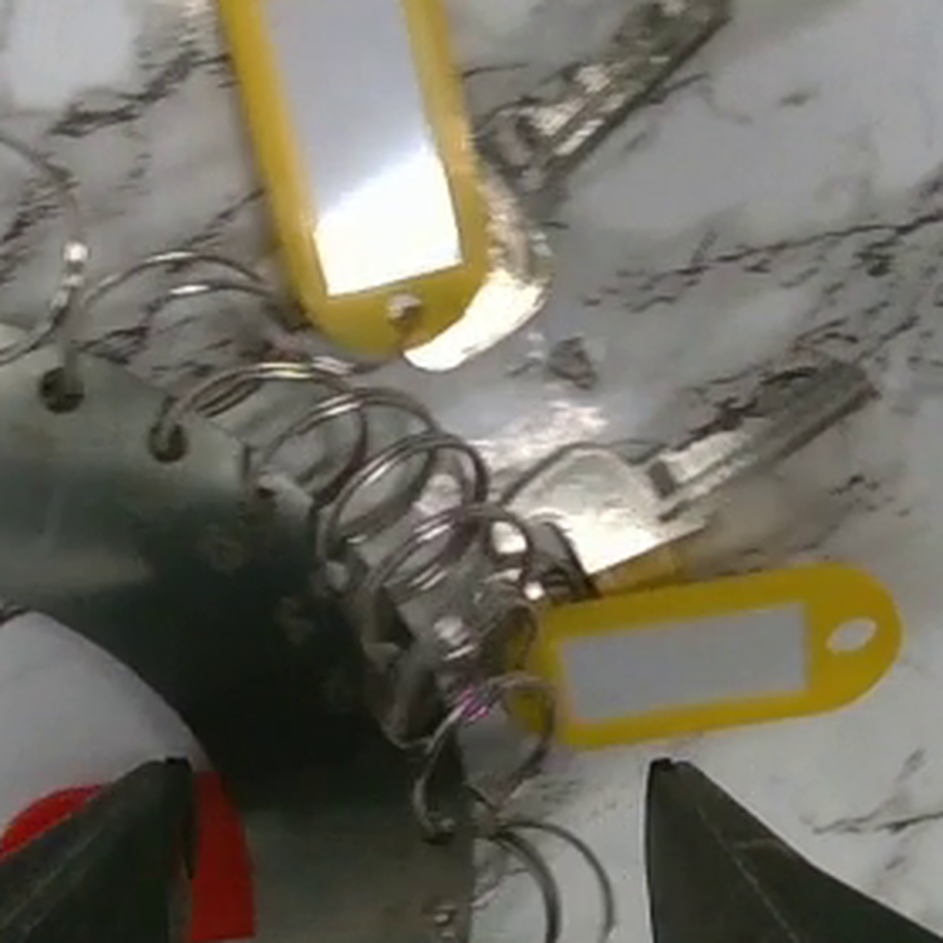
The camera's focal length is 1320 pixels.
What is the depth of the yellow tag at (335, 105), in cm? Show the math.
Actual span ≈ 2.1 cm
Edge pixels: (251, 127), (453, 76)
Apparent span = √((453 - 251)² + (127 - 76)²) = 208 px
Distance = focal length · actual span / apparent span = 1320 · 2.1 / 208 = 13.3 cm
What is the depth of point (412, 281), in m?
0.140
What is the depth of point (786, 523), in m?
0.170
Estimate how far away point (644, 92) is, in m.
0.146
